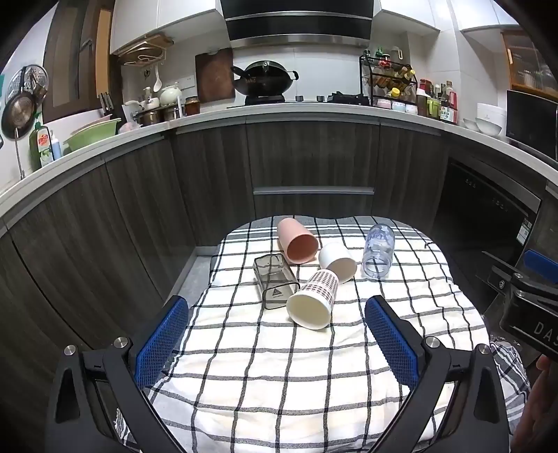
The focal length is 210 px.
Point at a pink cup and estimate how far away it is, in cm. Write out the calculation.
Location: (299, 244)
Edge pixels: (288, 218), (306, 261)
Apparent size = √((306 - 288)² + (261 - 218)²) = 47 px
Real size ≈ 11.3 cm
Distance from the camera = focal length · real size / apparent size = 210 · 11.3 / 47 = 50.5 cm
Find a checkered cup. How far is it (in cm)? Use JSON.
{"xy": [310, 305], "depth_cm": 31.2}
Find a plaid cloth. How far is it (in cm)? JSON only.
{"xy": [248, 379], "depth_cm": 25.7}
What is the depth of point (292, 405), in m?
0.220
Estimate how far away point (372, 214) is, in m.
1.035
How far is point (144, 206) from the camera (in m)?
0.734
